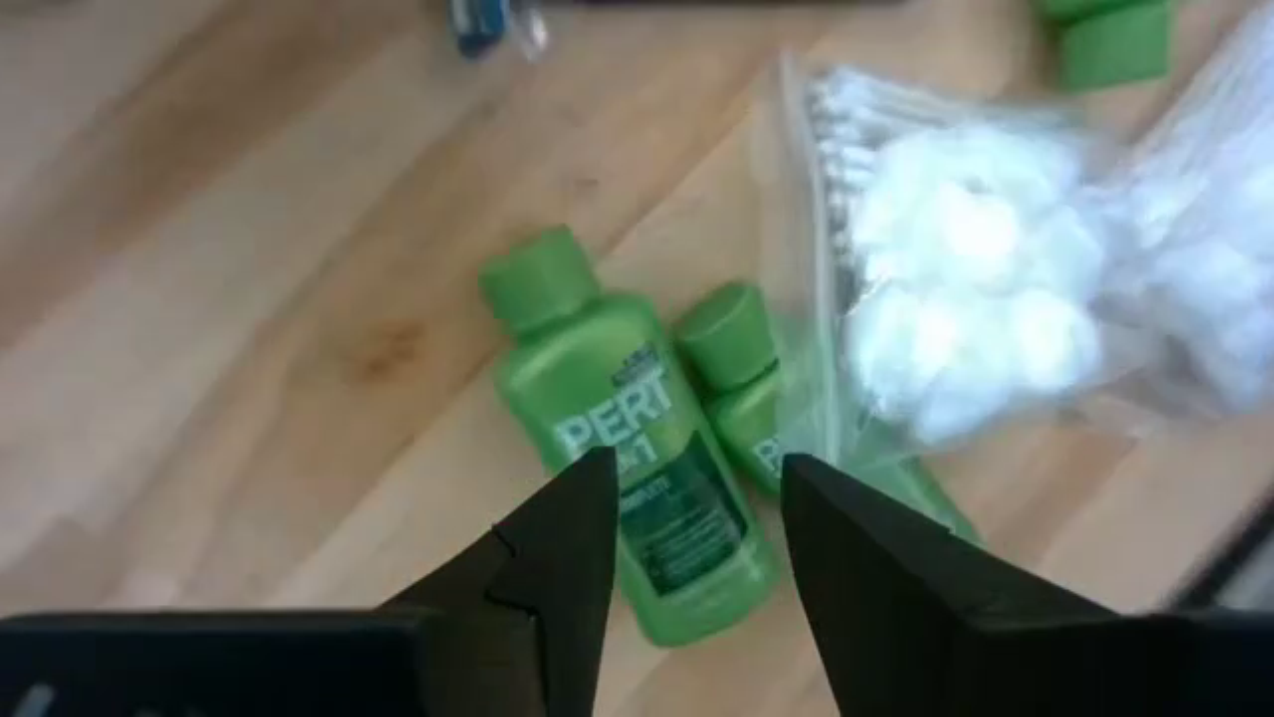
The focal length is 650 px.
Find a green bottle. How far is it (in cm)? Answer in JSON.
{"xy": [590, 379], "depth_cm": 12.8}
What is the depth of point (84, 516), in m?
0.13
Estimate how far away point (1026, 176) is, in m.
0.15
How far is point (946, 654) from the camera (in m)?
0.06
